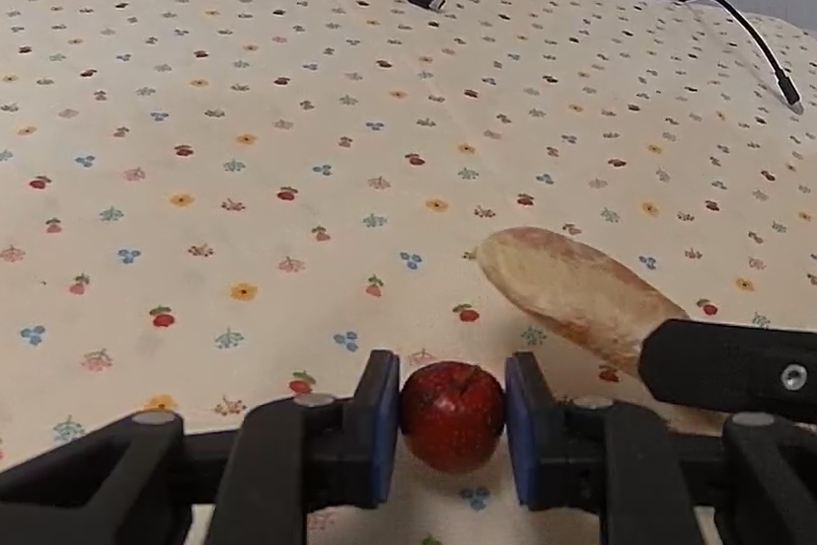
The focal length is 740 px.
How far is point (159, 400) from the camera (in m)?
0.169
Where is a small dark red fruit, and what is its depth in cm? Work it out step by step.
Location: (451, 402)
Edge pixels: (452, 361), (452, 473)
Span in the image = 473 − 361 = 112 px
Physical span ≈ 2.1 cm
Distance from the camera = focal length × physical span ÷ span in the image = 740 × 2.1 ÷ 112 = 13.9 cm
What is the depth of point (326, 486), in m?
0.097
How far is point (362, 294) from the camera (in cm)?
21.9
